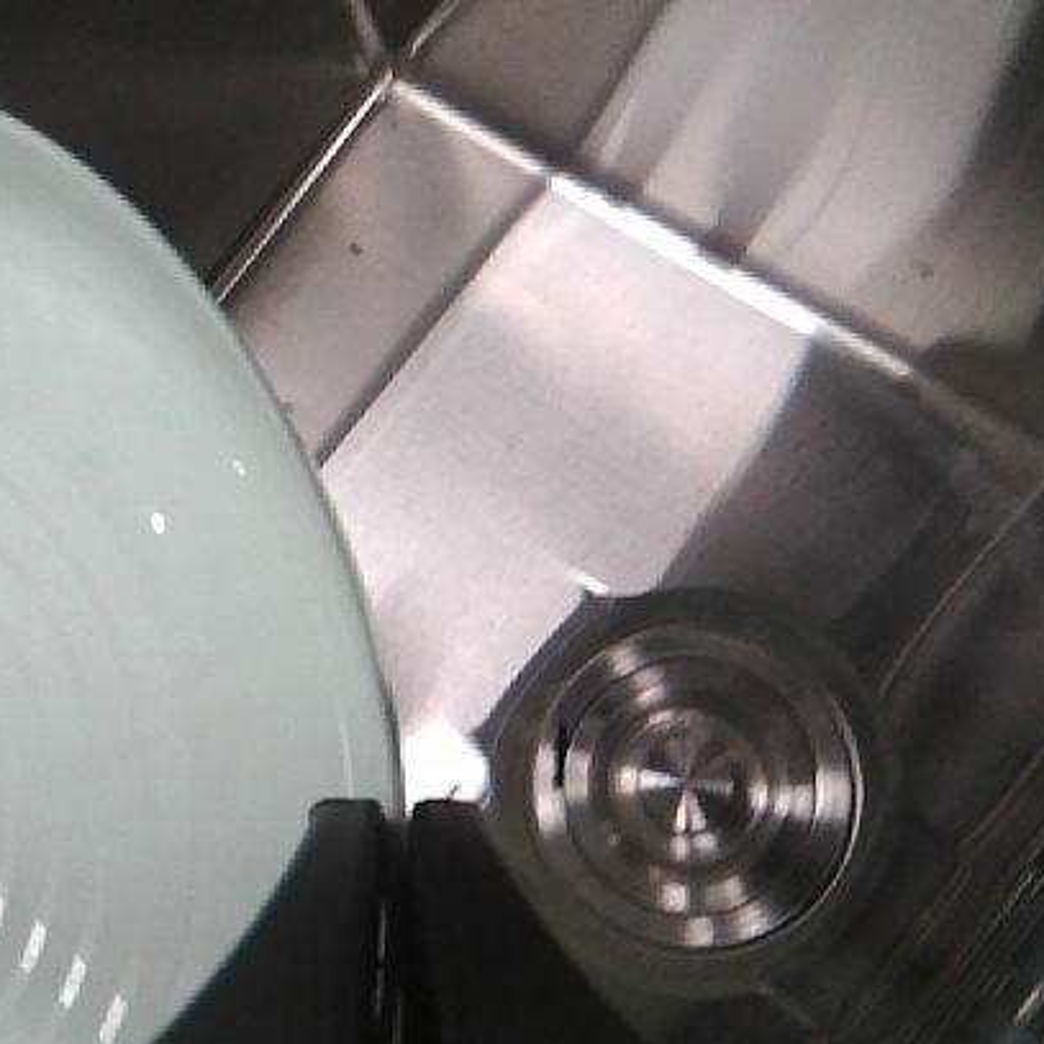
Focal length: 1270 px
1. For a two-finger grasp, how wide is the drain at pixel (688,775) in centimetres? Round it. Answer in a sentence.
It's about 13 cm across.
